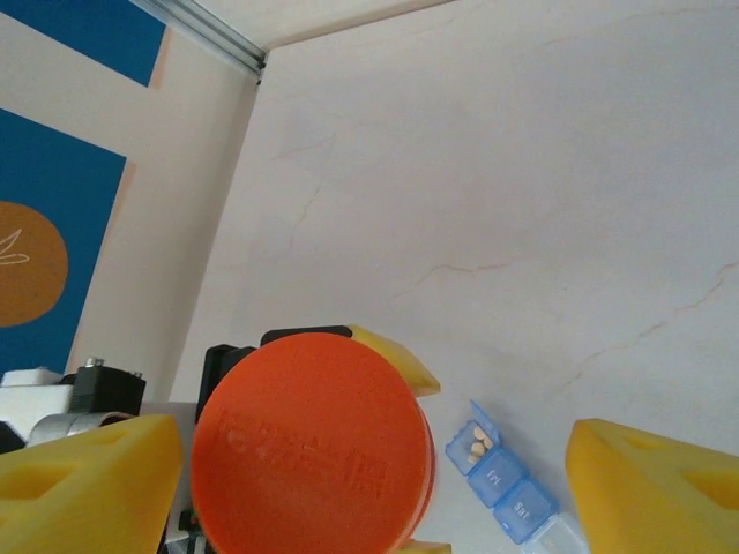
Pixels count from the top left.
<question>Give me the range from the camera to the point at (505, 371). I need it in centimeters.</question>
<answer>37.3 cm</answer>
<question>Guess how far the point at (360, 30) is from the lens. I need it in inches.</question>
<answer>23.1 in</answer>
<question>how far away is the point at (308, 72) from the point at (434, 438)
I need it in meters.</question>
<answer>0.513 m</answer>
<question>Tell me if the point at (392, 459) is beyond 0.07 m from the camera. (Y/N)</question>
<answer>Y</answer>
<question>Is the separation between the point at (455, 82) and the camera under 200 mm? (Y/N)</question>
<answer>N</answer>
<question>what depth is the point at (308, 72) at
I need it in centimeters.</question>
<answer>63.8 cm</answer>
